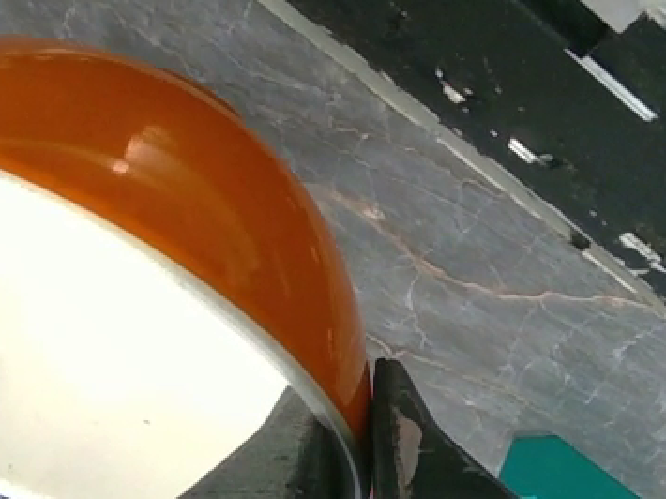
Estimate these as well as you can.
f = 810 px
(1) Which of these two is further from the camera: the spot at pixel (415, 426), the spot at pixel (481, 83)? Answer in a sentence.
Solution: The spot at pixel (481, 83), it's more distant.
(2) Guess how far the spot at pixel (393, 81) is from the lens. Tell me briefly.
Solution: Depth: 7.0 inches.
(3) What distance is the spot at pixel (359, 246) from the camera at? Tell me briefly.
Solution: Around 9.6 inches.
(4) Find the real distance, not the image one, between the spot at pixel (119, 471) and the spot at pixel (484, 498). Tell me briefly.
Solution: Just about 4.7 inches.
(5) is the spot at pixel (149, 218) nearer to camera compared to the spot at pixel (119, 471)
Solution: Yes.
(6) distance from the spot at pixel (359, 246) to the spot at pixel (393, 81)? Answer in a sentence.
Solution: I'd say 3.0 inches.
(7) 2 inches: is the spot at pixel (484, 498) farther than that from the camera?
Solution: Yes.
